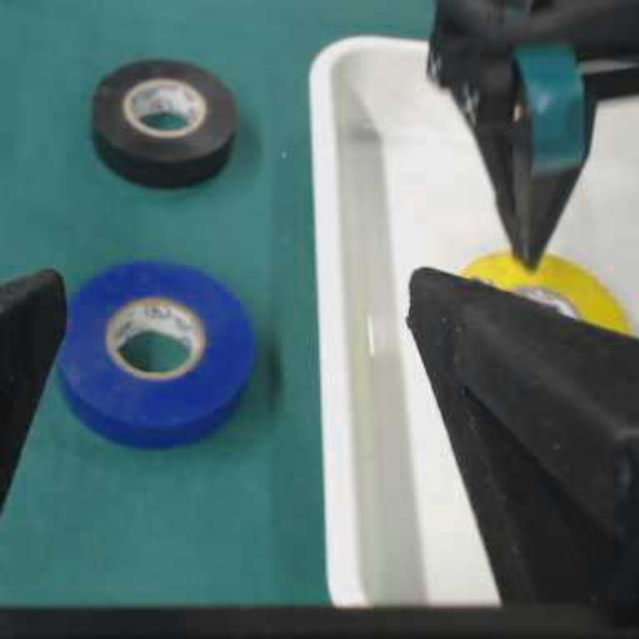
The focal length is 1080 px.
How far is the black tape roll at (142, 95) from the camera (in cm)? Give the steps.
Real size ~ 6.3 cm
Edges: (92, 123), (236, 123)
Size in the image = 236 - 92 = 144 px
Depth = focal length * real size / size in the image = 1080 * 6.3 / 144 = 47.2 cm
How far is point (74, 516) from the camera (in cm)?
37.1
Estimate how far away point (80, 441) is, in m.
0.390
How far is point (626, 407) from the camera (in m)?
0.092
